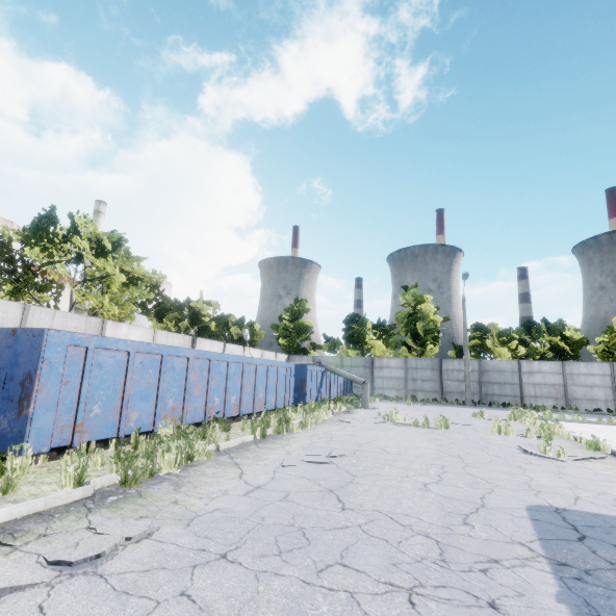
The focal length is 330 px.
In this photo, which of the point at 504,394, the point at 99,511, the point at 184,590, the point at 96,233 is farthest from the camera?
the point at 504,394

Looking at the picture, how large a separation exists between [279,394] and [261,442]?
6.38 meters

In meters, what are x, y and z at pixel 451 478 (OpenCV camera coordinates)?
(2.60, 3.12, 6.07)

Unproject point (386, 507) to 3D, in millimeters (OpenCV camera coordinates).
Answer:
(1064, 2723, 4498)

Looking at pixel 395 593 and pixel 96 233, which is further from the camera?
pixel 96 233

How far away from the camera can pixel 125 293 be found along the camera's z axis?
18.2 m

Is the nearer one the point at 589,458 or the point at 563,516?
the point at 563,516

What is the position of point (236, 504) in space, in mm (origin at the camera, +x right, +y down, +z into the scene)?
(-944, 2602, 4315)

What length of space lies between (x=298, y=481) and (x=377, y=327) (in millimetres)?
31756

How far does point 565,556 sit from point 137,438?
717 centimetres

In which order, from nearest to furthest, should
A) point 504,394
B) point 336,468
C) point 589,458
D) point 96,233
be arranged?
point 336,468, point 589,458, point 96,233, point 504,394

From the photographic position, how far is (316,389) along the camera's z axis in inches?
757

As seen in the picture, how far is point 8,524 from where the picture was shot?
342 centimetres

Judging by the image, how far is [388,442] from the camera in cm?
919

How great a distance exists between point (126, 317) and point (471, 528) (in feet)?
69.2

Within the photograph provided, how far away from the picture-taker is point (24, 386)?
547 cm

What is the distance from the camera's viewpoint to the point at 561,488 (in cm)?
579

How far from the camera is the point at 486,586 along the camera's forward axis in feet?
9.33

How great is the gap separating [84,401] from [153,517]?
11.5 feet

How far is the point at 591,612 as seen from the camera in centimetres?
259

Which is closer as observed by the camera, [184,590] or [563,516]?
[184,590]

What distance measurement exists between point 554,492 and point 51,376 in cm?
873

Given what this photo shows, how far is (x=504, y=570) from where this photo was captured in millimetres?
3105
